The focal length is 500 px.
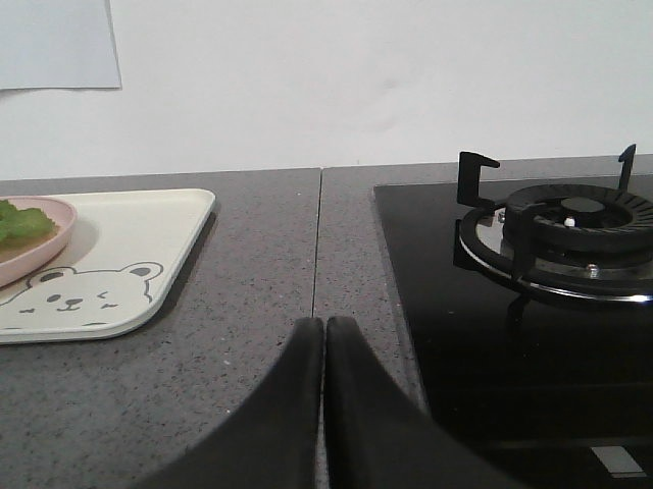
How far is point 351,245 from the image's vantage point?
0.45 meters

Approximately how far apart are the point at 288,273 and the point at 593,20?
1.607 feet

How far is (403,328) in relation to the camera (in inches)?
12.92

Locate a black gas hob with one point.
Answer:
[490, 337]

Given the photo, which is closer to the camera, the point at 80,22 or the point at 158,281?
the point at 158,281

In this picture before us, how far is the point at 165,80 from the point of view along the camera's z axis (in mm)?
630

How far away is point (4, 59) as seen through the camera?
24.09 inches

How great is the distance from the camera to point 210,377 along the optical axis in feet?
0.95

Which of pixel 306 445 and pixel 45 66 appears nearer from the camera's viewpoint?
pixel 306 445

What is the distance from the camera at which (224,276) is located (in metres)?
0.40

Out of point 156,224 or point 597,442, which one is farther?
point 156,224

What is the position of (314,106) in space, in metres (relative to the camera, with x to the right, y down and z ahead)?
(-0.018, -0.153, 0.644)

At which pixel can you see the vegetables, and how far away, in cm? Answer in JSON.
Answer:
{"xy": [20, 223], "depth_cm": 46.5}

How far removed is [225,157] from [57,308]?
1.138 feet

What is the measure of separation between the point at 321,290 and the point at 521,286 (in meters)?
0.14

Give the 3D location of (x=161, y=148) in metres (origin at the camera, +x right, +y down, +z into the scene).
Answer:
(-0.219, -0.103, 0.666)

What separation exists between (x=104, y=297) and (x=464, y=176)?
1.055 feet

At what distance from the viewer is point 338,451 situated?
0.279ft

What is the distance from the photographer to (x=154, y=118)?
0.65 m

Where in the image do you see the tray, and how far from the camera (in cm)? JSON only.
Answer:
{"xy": [123, 246], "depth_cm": 45.8}
